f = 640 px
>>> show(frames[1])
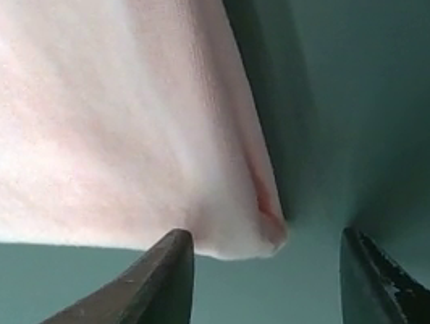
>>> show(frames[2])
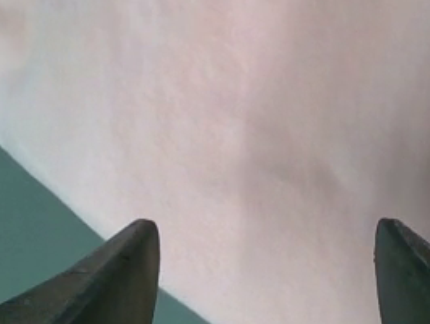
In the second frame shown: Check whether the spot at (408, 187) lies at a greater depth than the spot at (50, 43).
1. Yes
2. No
2
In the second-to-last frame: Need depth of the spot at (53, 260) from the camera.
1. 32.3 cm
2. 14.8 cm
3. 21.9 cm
3
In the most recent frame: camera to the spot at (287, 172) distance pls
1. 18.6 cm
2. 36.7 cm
1
